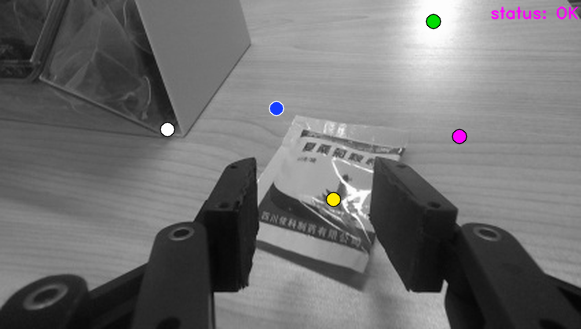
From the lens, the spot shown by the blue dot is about 20.9 cm away.
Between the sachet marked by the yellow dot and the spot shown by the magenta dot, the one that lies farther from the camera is the spot shown by the magenta dot.
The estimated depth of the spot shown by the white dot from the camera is 20.3 cm.
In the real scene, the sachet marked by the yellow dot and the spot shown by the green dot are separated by 19.9 cm, point to point.
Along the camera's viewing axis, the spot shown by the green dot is 24.8 cm out.
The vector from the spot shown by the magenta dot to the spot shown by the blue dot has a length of 11.6 cm.
